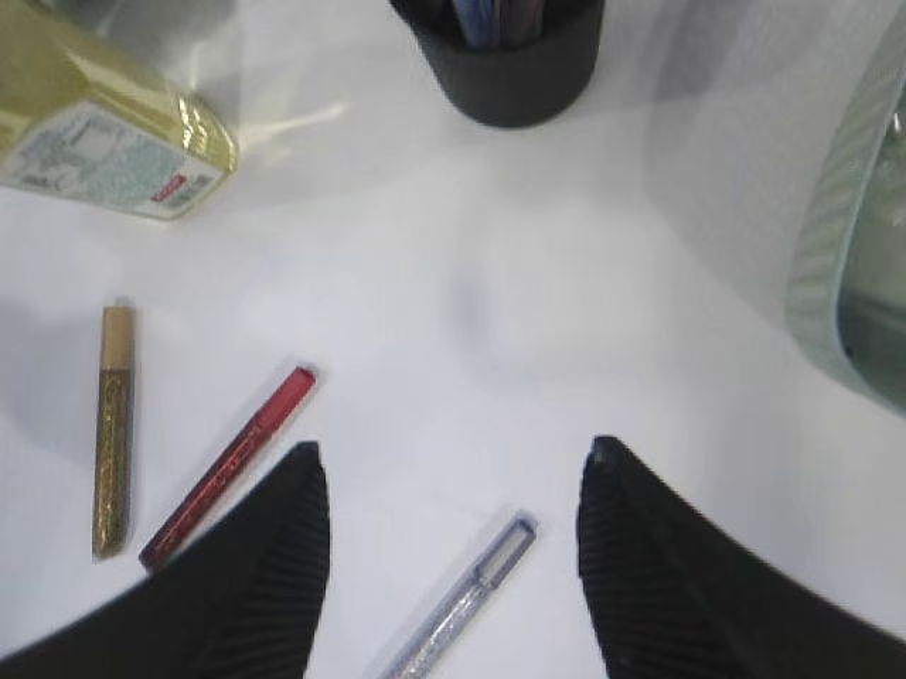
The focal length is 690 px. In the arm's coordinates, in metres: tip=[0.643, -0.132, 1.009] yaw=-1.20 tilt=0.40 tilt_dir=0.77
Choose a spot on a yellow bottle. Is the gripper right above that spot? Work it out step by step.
Yellow bottle: at (99, 130)
Spot straight below the gripper: (513, 340)
Error right in the image: about -0.147 m
Error up in the image: about 0.085 m
Image right, in the arm's axes = (cos(yaw), sin(yaw)) = (cos(-1.20), sin(-1.20)) = (0.362, -0.932)
Image up, in the arm's axes = (-sin(yaw), cos(yaw)) = (0.932, 0.362)
Move = error right * image right + error up * image up = -0.147 * (0.362, -0.932) + 0.085 * (0.932, 0.362) = (0.026, 0.168) m
New position = tip + move = (0.643, -0.132) + (0.026, 0.168) = (0.669, 0.036) m
Length of the move = sqrt(0.026^2 + 0.168^2) = 0.170 m
Lined up (within 0.02 m)? 0.170 >= 0.02, so no
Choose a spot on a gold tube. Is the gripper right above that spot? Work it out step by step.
Gold tube: at (118, 350)
Spot straight below the gripper: (513, 340)
Error right in the image: about -0.200 m
Error up in the image: about -0.006 m
Image right, in the arm's axes = (cos(yaw), sin(yaw)) = (cos(-1.20), sin(-1.20)) = (0.362, -0.932)
Image up, in the arm's axes = (-sin(yaw), cos(yaw)) = (0.932, 0.362)
Move = error right * image right + error up * image up = -0.200 * (0.362, -0.932) + (-0.006) * (0.932, 0.362) = (-0.078, 0.184) m
New position = tip + move = (0.643, -0.132) + (-0.078, 0.184) = (0.565, 0.052) m
Length of the move = sqrt((-0.078)^2 + 0.184^2) = 0.200 m
Lined up (within 0.02 m)? 0.200 >= 0.02, so no
